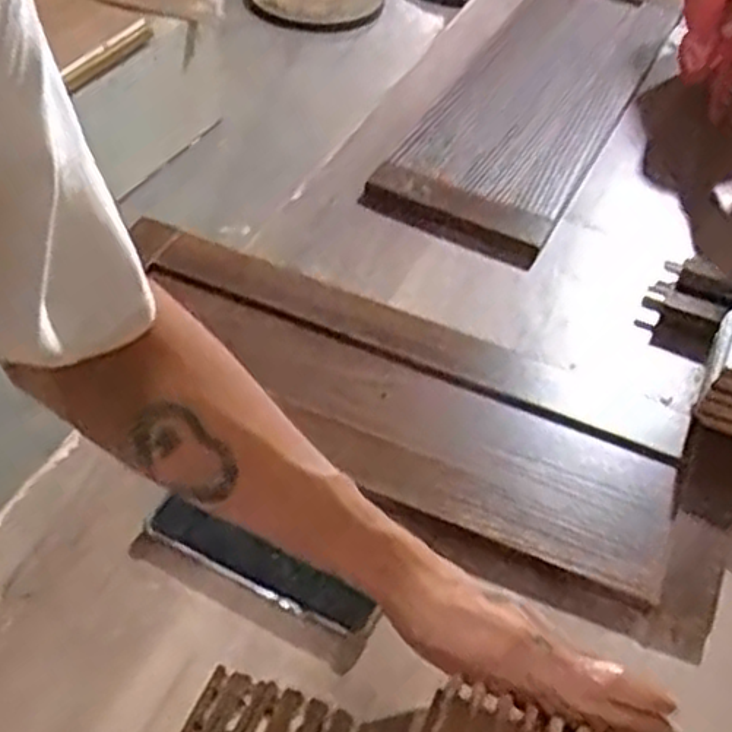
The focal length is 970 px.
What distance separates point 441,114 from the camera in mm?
937

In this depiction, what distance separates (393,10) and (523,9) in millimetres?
1498

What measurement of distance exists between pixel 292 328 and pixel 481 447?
173mm

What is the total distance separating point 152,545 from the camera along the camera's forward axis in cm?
62.8

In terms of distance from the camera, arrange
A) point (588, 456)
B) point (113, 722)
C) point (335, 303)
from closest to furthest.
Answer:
1. point (113, 722)
2. point (588, 456)
3. point (335, 303)

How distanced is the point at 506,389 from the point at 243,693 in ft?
1.015

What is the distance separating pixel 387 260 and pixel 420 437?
7.63 inches

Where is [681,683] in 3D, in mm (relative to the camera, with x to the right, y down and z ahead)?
(199, 200, 600)

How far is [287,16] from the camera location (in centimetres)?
245.3

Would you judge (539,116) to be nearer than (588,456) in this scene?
No

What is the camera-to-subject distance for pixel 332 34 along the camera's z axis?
95.95 inches

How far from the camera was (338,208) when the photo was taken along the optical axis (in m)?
0.867

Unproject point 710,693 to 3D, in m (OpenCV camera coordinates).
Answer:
(0.216, 0.205, 0.596)

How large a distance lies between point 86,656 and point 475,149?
0.586 meters

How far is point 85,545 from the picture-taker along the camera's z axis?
24.74 inches

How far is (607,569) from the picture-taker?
24.78 inches

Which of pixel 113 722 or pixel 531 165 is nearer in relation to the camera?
pixel 113 722

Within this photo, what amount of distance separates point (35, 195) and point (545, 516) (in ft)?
1.374

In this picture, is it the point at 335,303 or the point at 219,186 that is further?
the point at 219,186

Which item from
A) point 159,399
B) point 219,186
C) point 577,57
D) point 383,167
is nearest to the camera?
point 159,399

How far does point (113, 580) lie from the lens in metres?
0.616

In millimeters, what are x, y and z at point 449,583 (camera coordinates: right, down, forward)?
(44, 116, 512)

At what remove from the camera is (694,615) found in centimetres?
62.0
